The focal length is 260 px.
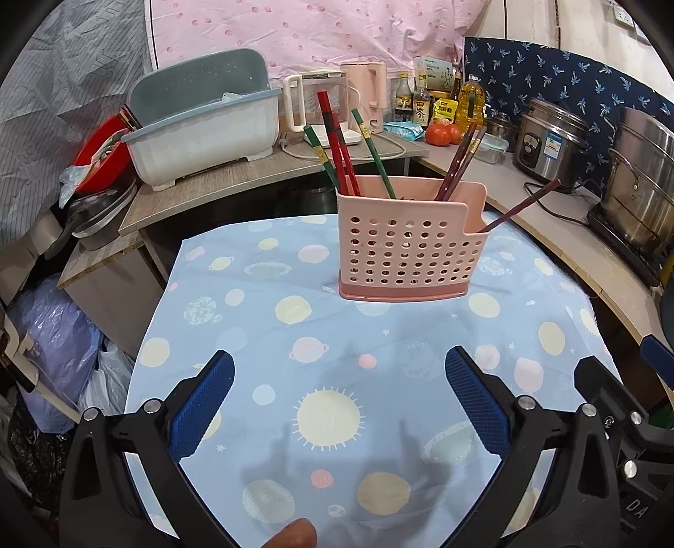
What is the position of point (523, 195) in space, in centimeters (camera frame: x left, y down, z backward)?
(-46.5, -19.6, -50.8)

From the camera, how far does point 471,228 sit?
304mm

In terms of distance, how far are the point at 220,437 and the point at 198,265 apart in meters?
0.289

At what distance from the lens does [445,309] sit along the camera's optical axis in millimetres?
319

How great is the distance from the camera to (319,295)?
1.124 ft

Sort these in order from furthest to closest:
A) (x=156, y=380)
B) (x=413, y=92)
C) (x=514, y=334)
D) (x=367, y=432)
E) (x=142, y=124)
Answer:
(x=413, y=92) > (x=142, y=124) > (x=514, y=334) > (x=156, y=380) > (x=367, y=432)

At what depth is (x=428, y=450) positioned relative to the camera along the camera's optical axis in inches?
7.61

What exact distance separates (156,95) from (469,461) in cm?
96.0

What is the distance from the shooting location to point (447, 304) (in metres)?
0.323

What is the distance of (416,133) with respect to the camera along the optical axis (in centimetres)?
76.2

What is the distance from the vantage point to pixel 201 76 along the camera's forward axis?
1.607 ft

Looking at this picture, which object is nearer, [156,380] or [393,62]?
[156,380]

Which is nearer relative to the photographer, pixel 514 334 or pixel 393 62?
pixel 514 334

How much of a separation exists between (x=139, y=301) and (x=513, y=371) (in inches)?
33.61

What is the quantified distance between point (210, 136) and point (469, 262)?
57.5 centimetres

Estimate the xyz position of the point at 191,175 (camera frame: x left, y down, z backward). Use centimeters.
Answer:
(37.7, -25.4, -55.7)

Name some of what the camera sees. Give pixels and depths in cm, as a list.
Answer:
- pink perforated utensil holder (411, 249): 27.9 cm
- planet-print cloth (261, 321): 31.3 cm

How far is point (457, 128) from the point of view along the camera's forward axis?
75.0cm
